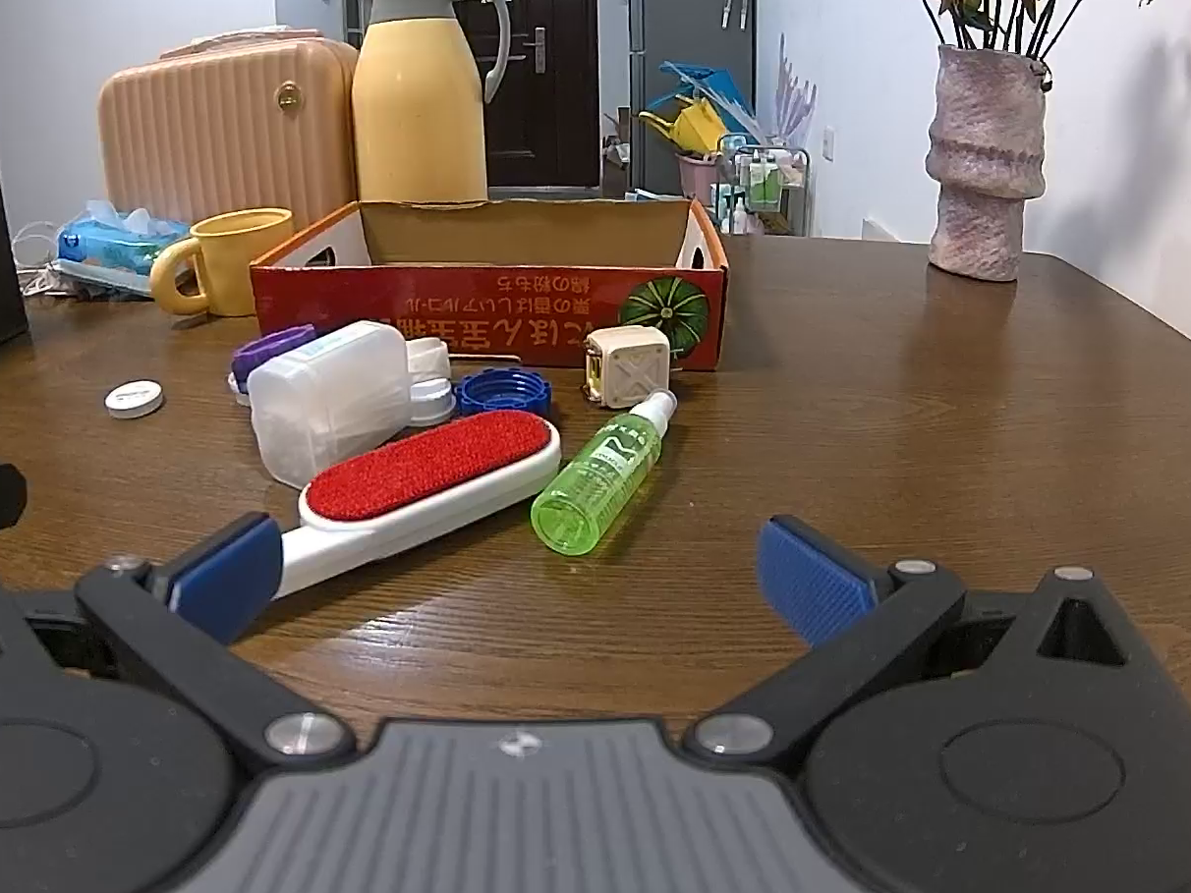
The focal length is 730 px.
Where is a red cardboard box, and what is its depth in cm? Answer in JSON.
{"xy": [507, 279], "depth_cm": 46.6}
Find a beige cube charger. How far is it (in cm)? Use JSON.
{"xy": [627, 359], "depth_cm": 42.2}
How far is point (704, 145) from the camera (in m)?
2.658
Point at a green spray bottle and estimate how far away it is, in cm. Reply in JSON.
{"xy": [578, 505], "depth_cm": 30.0}
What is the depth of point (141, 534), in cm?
32.0
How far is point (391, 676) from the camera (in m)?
0.245
